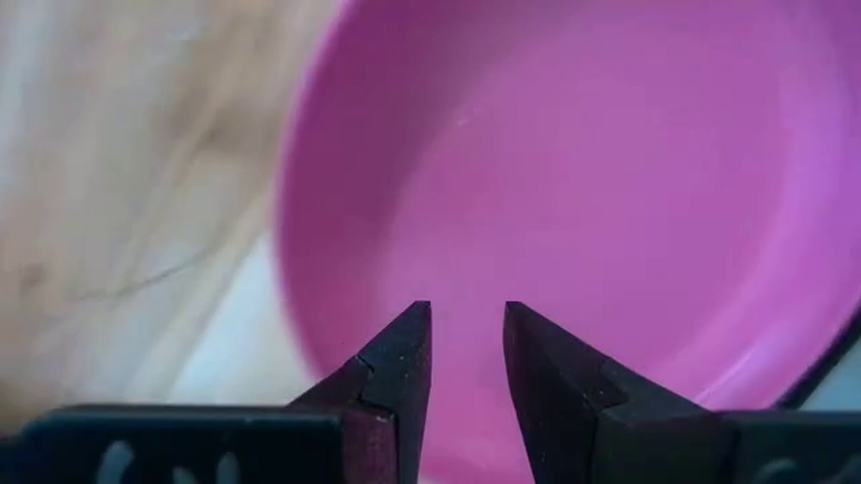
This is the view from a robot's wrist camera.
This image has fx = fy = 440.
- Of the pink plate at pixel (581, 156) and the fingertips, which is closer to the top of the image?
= the pink plate at pixel (581, 156)
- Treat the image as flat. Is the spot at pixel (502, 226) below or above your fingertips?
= above
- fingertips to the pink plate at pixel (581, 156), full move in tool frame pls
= right by 3.8 cm; up by 3.5 cm; forward by 4.6 cm
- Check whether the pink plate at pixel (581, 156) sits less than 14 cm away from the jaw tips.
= yes
